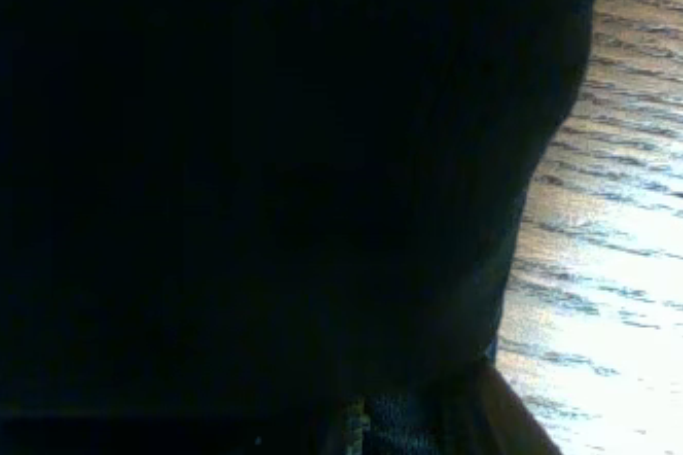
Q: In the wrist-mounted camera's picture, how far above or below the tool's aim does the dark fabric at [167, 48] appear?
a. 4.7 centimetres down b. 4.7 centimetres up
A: b
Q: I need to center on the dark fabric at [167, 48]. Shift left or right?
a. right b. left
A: b
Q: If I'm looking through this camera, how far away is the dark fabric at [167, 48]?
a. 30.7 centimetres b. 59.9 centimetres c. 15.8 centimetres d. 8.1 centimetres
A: d
